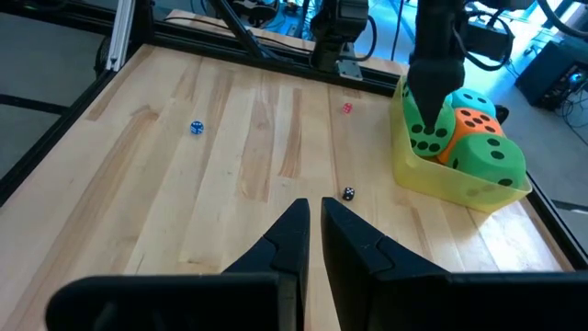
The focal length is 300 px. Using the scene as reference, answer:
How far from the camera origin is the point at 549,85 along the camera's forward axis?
2.891 m

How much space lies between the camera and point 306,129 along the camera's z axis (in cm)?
50.9

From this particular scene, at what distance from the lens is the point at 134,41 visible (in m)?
0.562

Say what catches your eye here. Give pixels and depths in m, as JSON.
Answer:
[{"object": "dice", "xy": [459, 134], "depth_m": 0.472}]

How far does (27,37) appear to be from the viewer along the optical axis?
188.5cm

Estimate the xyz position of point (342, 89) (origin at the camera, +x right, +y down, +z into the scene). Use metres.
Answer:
(0.105, -0.155, 0.626)

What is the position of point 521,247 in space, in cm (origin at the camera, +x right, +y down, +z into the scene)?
(33.3, 12.1, 43.1)

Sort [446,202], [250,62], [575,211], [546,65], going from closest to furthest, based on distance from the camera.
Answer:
[446,202] < [250,62] < [575,211] < [546,65]

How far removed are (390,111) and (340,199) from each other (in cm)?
27.1

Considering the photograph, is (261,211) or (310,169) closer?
(261,211)

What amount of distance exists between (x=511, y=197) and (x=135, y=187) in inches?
20.42

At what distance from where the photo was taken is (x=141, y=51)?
55.6 cm

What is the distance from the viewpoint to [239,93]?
21.14 inches

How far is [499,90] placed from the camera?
3161 mm

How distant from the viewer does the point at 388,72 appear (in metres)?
0.727

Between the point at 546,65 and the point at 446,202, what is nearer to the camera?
the point at 446,202

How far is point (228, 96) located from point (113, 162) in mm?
220

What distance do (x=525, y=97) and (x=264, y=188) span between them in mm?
3823
